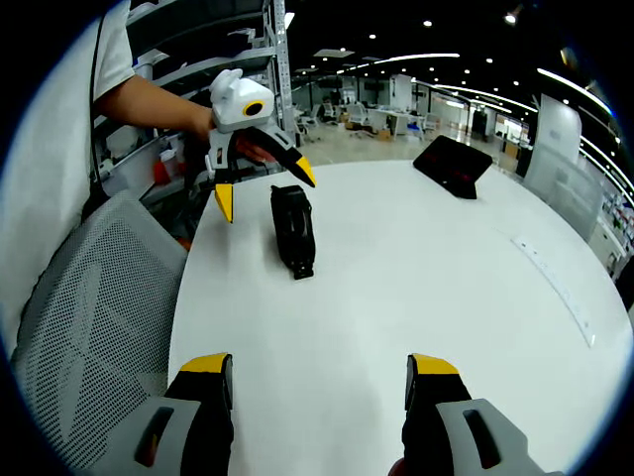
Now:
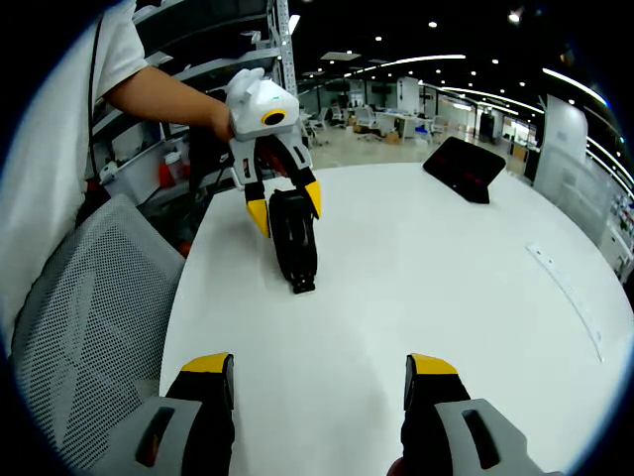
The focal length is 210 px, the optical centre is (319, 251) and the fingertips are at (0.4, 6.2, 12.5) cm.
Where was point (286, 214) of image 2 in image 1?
[287, 207]
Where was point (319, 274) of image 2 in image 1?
[317, 263]
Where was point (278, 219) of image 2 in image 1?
[280, 212]
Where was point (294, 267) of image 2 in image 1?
[294, 257]
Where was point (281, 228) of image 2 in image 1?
[283, 220]
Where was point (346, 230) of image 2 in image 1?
[340, 224]
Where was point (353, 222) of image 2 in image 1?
[346, 216]
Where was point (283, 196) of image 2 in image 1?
[284, 191]
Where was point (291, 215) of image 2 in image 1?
[292, 208]
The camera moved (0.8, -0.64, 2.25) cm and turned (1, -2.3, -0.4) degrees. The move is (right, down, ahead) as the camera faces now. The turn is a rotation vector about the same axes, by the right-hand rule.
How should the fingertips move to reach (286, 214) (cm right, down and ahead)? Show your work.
Match in image 1: (287, 207)
Lens distortion: small
Corrected for the turn = (287, 207) rotated by (-1, 2.3, 0.4) degrees = (296, 211)
Shift in x = 296 - 286 = 10 px
Pixels from centre = 296 - 319 = -23 px
Depth = (focal length * move right - pixels from centre * move ahead) / shift = (210 * 0.8 - (-23) * 2.25) / 10 = (168 - (-51.75)) / 10 = 219.75 / 10 = 22.0 cm
Right of the camera = (x - centre x) * depth / focal length = (286 - 319) * 22.0 / 210 = -3.5 cm
Down from the camera = (y - centre y) * depth / focal length = (214 - 251) * 22.0 / 210 = -3.9 cm
Offset = (right, down, depth) - fingertips = (-3.5, -3.9, 22.0) - (0.4, 6.2, 12.5) = (-3.9, -10.1, 9.5) cm
Is that point where the fingertips would close? no
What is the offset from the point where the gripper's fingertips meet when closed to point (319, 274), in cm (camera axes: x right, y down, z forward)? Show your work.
Match in image 1: (317, 263)
Lens distortion: small
Corrected for the turn = (317, 263) rotated by (-1, 2.3, 0.4) degrees = (325, 267)
Shift in y = 267 - 274 = -7 px, too small to triangulate
Depth ≈ 25.3 cm
Right of the camera = (x - centre x) * depth / focal length = (319 - 319) * 25.3 / 210 = 0.0 cm
Down from the camera = (y - centre y) * depth / focal length = (274 - 251) * 25.3 / 210 = 2.8 cm
Offset = (right, down, depth) - fingertips = (0.0, 2.8, 25.3) - (0.4, 6.2, 12.5) = (-0.4, -3.4, 12.8) cm
Is that point where the fingertips would close? no
